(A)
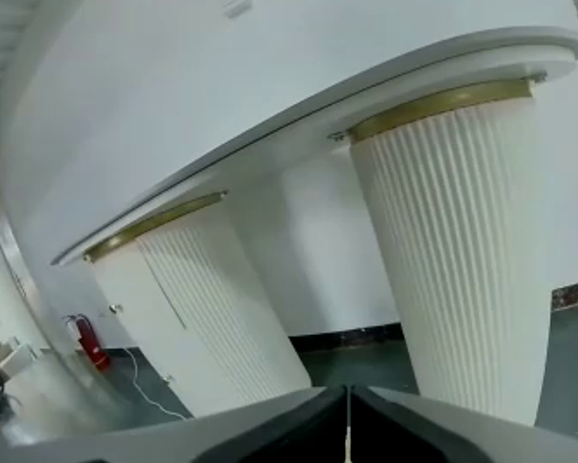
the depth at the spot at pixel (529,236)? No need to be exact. 23 cm
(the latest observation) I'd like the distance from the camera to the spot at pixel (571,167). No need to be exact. 49 cm
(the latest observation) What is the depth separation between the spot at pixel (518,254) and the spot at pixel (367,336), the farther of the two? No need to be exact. 69 cm
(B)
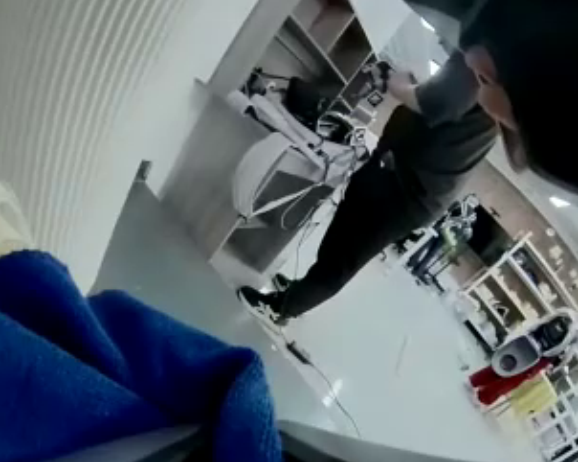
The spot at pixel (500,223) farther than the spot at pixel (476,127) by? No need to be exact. 340 cm
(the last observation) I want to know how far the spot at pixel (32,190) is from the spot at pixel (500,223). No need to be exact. 541 cm
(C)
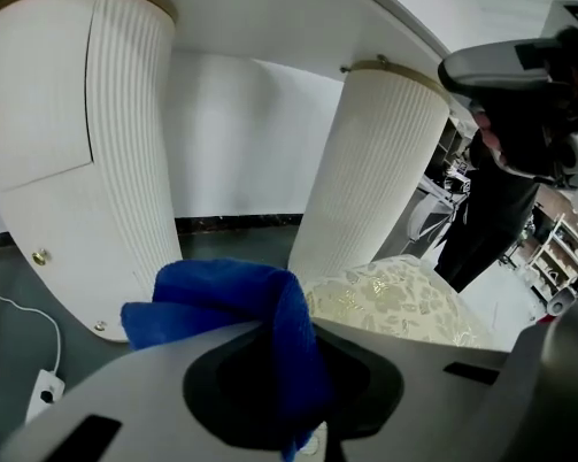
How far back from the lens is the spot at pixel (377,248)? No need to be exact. 52 cm
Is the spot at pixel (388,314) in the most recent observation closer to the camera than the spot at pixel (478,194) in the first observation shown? Yes
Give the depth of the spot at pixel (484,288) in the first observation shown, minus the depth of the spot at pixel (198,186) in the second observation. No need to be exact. -76 cm
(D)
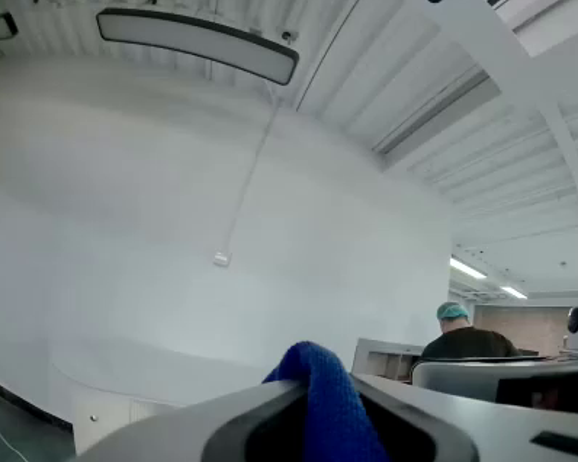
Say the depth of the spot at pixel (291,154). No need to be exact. 156 cm
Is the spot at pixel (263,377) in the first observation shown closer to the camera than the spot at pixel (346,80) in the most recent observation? Yes
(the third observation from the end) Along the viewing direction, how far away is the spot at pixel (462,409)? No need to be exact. 218 cm
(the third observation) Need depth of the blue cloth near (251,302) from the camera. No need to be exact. 11 cm
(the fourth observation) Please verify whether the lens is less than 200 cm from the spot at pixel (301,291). Yes
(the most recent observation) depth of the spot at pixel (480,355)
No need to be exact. 72 cm
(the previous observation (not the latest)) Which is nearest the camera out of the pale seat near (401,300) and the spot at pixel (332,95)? The pale seat near (401,300)
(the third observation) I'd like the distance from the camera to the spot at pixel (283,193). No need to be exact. 85 cm
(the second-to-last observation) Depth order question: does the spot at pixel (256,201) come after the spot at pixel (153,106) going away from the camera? Yes
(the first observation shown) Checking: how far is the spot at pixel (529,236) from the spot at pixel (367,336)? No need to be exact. 81 cm
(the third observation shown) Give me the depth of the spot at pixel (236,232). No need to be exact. 84 cm
